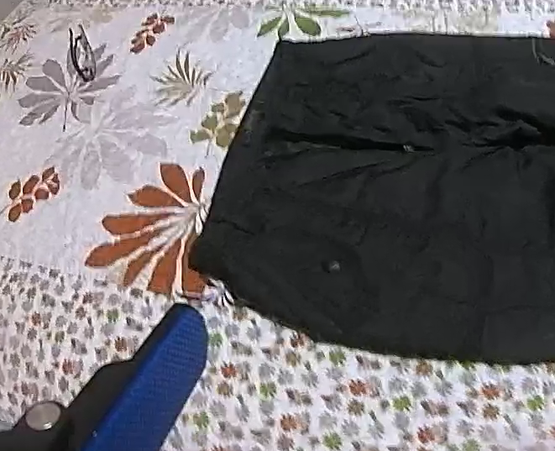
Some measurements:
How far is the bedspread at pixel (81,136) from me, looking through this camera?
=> 596 millimetres.
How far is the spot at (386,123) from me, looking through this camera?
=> 514 millimetres.
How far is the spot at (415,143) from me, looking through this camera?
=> 491 millimetres.
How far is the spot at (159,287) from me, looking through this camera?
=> 450 millimetres.
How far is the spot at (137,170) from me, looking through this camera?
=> 544 millimetres.
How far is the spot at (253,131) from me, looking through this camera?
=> 546 millimetres.
